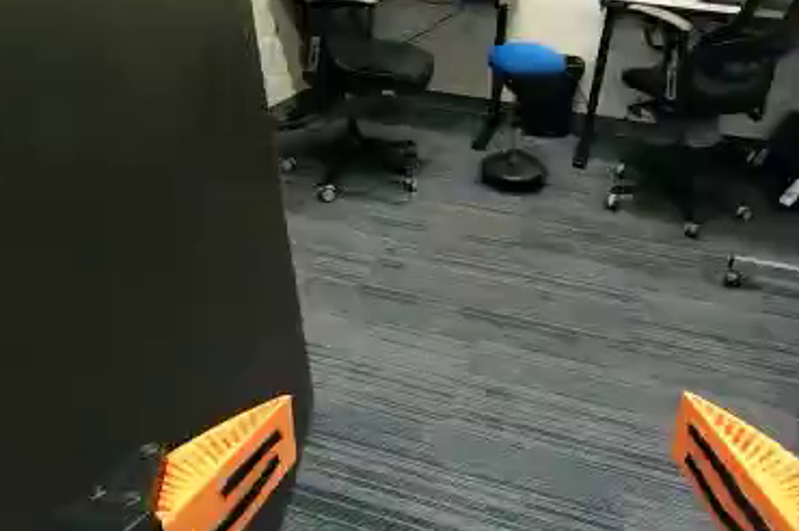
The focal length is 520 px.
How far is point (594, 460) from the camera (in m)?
1.253
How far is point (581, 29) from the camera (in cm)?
282.9
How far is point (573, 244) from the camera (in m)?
2.058
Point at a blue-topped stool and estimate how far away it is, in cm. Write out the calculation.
Position in the image: (549, 70)
Endpoints: (527, 190), (536, 43)
Size in the image = √((536 − 527)² + (190 − 43)²) = 147 px
Actual size ≈ 60.8 cm
Depth = focal length × actual size / size in the image = 520 × 60.8 / 147 = 215.1 cm
